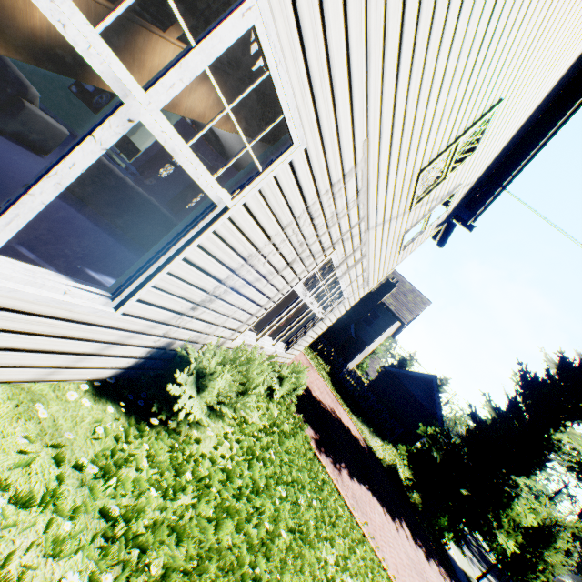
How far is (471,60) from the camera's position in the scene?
2.98 metres

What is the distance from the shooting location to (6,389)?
214 centimetres

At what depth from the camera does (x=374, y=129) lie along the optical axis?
2.77 meters

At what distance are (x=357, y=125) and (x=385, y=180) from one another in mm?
1302

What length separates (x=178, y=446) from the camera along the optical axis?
3029 millimetres

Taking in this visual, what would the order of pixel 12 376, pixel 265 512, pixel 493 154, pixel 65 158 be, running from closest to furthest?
pixel 65 158
pixel 12 376
pixel 265 512
pixel 493 154

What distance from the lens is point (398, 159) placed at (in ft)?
11.6

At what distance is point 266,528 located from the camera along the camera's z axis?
3172 millimetres

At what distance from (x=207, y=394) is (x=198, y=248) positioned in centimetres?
196

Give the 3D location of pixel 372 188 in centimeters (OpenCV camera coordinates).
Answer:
(102, -128, 365)

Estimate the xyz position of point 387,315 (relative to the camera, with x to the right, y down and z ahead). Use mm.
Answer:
(8294, 2064, 24922)

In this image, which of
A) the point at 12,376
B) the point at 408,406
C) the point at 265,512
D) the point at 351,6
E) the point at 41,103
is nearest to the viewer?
the point at 351,6

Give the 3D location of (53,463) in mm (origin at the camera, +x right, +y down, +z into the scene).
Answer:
(-1618, 1173, 1980)

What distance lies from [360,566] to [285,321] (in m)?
5.06

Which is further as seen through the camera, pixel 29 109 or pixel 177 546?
pixel 29 109

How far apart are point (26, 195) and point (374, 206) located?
371 centimetres

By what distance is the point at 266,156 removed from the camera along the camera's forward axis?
7.73 feet

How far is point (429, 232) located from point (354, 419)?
548 inches

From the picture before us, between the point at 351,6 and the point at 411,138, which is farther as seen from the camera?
the point at 411,138

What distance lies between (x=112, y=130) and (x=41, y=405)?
2.12 metres

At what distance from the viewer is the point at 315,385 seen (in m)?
14.5

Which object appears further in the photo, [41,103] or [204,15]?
[41,103]

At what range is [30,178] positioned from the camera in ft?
15.7
